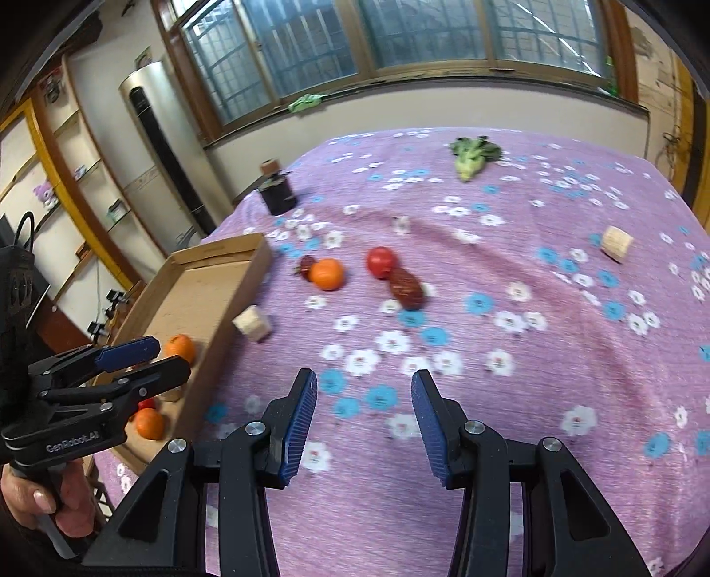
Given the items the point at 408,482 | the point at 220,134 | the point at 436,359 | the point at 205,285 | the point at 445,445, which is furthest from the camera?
the point at 220,134

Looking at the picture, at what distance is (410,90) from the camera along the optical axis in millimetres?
958

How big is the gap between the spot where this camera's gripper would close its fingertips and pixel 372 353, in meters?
0.08

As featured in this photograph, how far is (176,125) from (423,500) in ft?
7.12

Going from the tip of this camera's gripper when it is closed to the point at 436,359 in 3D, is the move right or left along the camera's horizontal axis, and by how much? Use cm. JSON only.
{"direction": "right", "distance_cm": 5.4}

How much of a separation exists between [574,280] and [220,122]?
7.712 ft

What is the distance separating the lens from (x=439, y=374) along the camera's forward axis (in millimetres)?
185

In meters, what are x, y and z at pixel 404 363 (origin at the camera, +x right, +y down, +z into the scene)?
(0.032, 0.043, 0.199)

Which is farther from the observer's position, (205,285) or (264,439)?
(205,285)

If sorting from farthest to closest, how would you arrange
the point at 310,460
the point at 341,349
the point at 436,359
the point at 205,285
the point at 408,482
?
the point at 205,285 > the point at 341,349 > the point at 436,359 > the point at 310,460 > the point at 408,482

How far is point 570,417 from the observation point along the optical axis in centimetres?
13.1

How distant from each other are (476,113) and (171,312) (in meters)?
1.32

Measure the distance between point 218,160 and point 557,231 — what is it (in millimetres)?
2247

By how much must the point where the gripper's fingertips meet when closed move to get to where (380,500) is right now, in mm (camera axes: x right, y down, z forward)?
(10, 84, 8)

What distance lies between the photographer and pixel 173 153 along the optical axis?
127.8cm

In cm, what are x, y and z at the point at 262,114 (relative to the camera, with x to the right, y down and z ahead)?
(-65.7, -126.9, 140.6)

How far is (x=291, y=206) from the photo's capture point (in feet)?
1.40

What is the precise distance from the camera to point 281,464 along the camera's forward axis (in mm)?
66

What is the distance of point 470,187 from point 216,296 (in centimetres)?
37.3

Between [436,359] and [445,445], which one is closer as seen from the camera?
[445,445]

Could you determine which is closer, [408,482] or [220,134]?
[408,482]

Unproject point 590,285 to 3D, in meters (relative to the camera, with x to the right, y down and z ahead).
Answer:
(0.213, -0.019, 0.188)

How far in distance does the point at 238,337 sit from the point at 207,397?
0.07 metres

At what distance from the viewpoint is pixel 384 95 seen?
1.02 meters

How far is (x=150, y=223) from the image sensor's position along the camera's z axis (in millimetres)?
1545

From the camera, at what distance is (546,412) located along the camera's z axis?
0.464ft

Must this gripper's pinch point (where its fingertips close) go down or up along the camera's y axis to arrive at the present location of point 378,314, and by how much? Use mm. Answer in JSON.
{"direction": "up", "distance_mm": 29}
